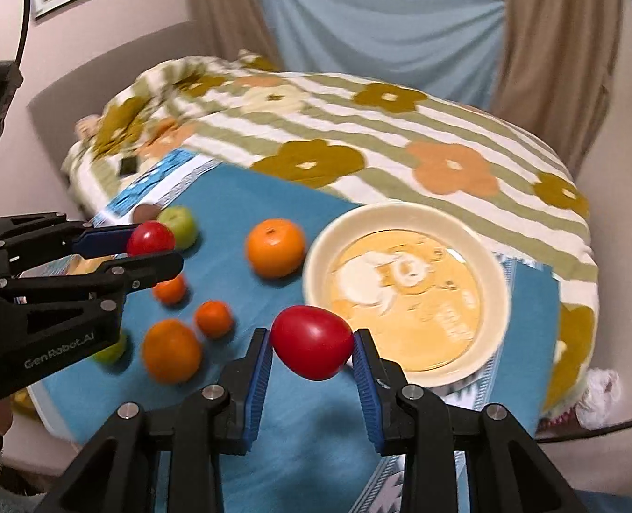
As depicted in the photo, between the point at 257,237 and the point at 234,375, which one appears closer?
the point at 234,375

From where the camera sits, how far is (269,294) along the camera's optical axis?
0.282 metres

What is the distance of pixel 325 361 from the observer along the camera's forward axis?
3.94 inches

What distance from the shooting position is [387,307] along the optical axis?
0.262 metres

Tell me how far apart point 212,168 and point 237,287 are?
0.793ft

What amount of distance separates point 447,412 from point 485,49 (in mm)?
1538

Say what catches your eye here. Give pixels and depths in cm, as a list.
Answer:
- counter (319, 456): 18.7 cm
- flower-patterned blanket (356, 143): 76.8 cm
- cream dish (408, 292): 27.0 cm

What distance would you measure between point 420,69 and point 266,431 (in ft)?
5.151

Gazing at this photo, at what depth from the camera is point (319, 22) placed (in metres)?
1.161

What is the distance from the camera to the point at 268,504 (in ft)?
0.524

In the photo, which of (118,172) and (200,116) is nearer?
(118,172)

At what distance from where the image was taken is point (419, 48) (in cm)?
107.5

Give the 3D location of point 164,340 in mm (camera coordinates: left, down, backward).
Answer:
(125, 68, -206)

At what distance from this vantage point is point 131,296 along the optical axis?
0.929 ft

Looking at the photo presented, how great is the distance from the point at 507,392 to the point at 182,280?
0.339 metres

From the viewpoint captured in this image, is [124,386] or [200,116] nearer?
[124,386]

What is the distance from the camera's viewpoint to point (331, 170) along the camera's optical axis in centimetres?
69.9

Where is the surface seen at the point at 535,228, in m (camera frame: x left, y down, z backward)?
(-0.542, -0.075, -0.554)
